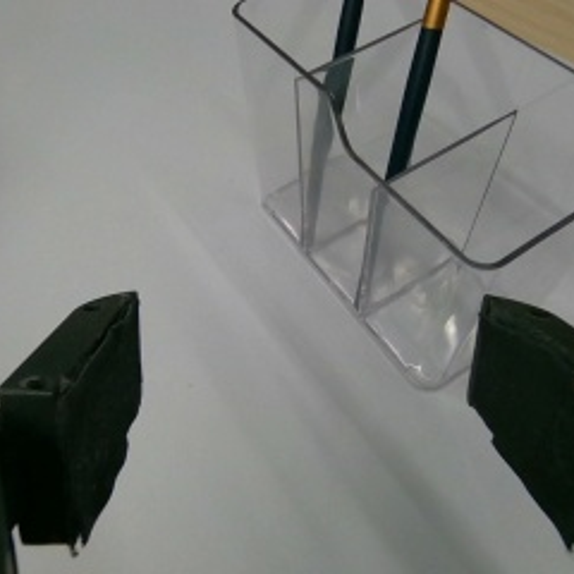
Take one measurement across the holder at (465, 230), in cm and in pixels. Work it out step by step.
Physical size ≈ 13.6 cm
Opposite edges: (242, 31), (563, 272)
Size in the image = √((563 − 242)² + (272 − 31)²) = 401 px
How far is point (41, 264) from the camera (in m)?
0.264
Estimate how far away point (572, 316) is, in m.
0.218
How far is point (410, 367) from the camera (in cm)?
20.9
